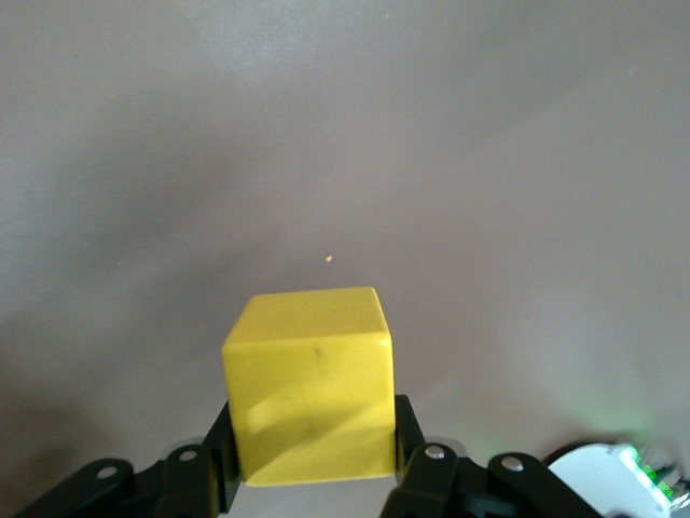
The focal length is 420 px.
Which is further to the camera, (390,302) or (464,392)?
(464,392)

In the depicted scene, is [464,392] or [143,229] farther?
[464,392]

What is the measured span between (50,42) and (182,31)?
8.2 centimetres

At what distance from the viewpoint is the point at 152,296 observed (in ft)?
1.16

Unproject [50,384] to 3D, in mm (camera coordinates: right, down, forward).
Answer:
(-266, 111, 370)

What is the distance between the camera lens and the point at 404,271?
39.8cm

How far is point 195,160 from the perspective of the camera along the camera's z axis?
1.033ft

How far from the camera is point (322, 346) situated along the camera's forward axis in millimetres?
119

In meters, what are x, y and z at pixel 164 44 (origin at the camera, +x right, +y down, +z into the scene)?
(-0.124, -0.146, 0.279)

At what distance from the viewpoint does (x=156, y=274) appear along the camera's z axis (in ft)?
1.14

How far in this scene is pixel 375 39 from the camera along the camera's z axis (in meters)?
0.30

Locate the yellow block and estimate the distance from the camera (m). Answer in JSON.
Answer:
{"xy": [309, 384], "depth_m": 0.121}

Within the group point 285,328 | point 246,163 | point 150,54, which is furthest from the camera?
point 246,163

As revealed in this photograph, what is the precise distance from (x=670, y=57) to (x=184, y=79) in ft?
1.32

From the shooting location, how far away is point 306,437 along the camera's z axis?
0.12 metres

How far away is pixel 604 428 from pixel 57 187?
700mm

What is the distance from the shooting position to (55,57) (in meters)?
0.27

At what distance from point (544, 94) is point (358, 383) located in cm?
33.3
